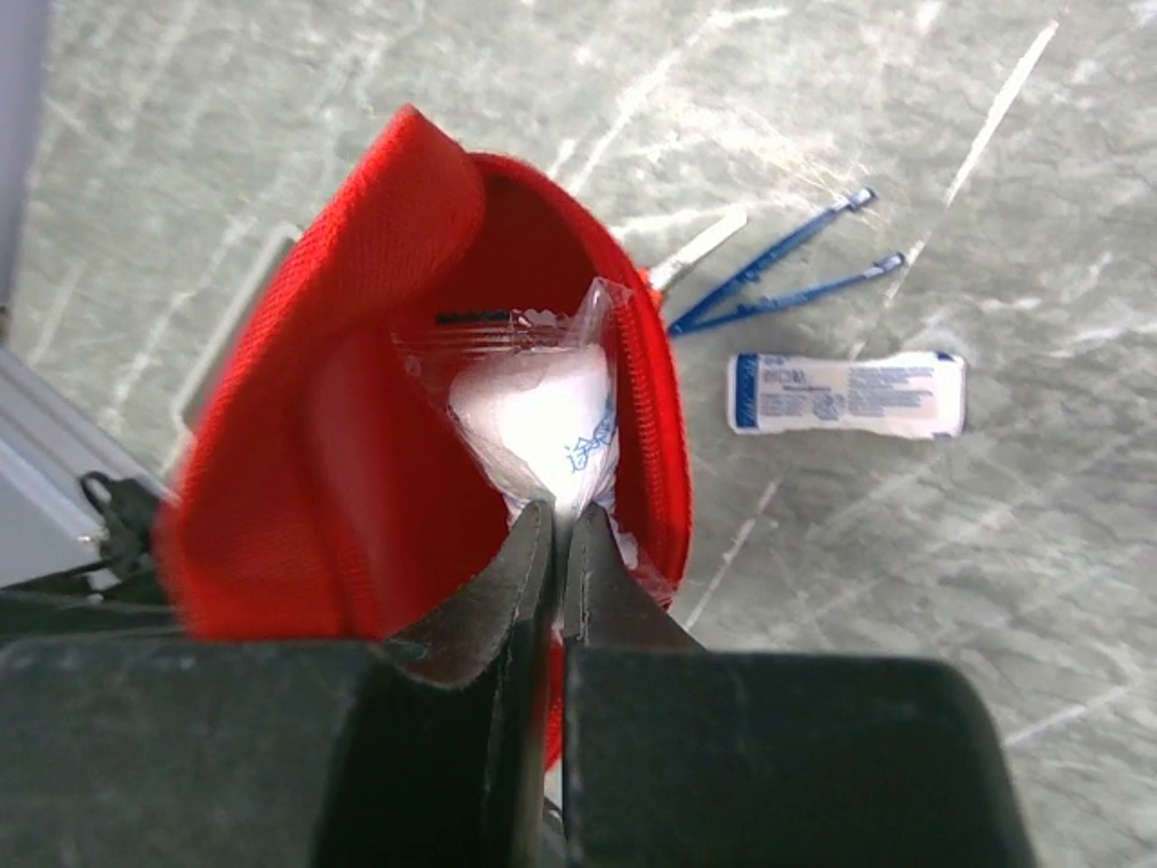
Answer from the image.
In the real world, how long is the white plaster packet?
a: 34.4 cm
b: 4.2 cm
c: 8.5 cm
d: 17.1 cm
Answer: c
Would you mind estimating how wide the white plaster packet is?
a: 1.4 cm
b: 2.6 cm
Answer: b
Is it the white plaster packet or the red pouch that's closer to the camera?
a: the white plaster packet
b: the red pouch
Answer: b
